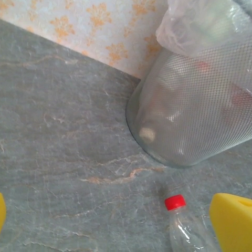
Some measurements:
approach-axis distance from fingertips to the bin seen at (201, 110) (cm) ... 21
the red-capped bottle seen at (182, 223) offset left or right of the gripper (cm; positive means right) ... 12
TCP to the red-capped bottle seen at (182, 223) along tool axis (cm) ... 17
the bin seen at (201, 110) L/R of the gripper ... right
